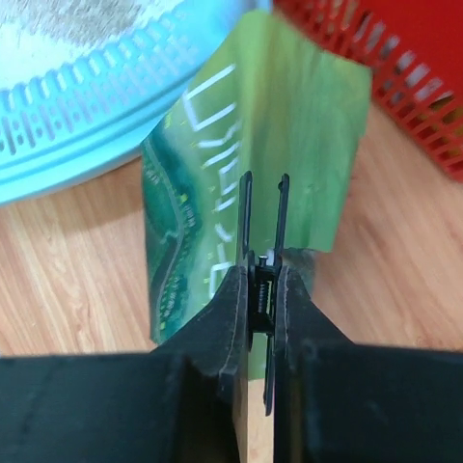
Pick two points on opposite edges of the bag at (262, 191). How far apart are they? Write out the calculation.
Actual size ≈ 13.6 cm
Edge pixels: (143, 158), (341, 213)
Apparent size = sqrt((341 - 143)^2 + (213 - 158)^2) = 205 px
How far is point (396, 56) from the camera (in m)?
0.34
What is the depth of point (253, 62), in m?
0.21
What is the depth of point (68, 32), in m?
0.42
